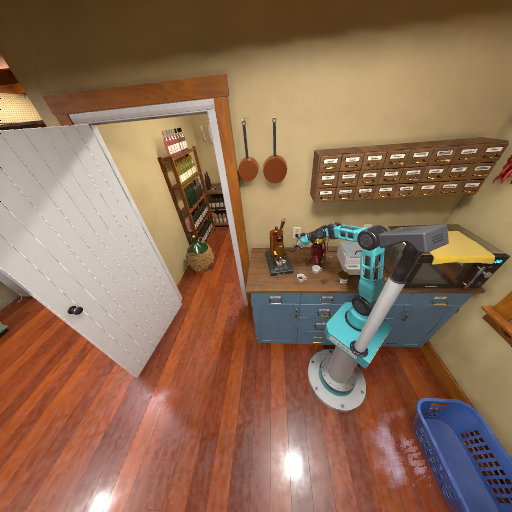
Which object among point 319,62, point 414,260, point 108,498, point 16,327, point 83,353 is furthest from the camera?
point 16,327

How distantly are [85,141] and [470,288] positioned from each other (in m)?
2.797

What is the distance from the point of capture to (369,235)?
32.43 inches

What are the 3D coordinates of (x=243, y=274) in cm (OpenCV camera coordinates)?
(-13.8, 20.4, 202.6)

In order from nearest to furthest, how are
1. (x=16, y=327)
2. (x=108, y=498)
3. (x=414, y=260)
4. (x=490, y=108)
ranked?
(x=414, y=260) < (x=490, y=108) < (x=108, y=498) < (x=16, y=327)

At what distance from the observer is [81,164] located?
1232 mm

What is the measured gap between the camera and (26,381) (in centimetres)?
186.0

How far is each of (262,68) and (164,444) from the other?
265.3 centimetres

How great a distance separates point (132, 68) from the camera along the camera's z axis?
1.075 m

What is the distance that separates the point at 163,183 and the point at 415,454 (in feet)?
11.642

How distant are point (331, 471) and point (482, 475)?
93.3cm

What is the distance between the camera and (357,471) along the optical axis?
1.238 meters

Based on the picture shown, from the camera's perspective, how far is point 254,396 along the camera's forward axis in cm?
161.1

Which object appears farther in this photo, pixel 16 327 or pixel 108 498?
pixel 16 327

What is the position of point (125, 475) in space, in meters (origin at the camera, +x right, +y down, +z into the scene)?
(-0.930, 1.564, 1.306)

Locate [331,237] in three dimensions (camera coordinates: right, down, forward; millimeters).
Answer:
(433, -106, 1053)

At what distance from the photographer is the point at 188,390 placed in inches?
66.39

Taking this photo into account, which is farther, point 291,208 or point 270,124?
point 291,208

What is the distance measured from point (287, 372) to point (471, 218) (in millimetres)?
1913

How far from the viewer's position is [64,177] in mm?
1146

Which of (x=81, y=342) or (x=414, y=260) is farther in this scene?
(x=81, y=342)

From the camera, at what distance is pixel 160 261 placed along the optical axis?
82.01 inches

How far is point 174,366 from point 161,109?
7.166ft
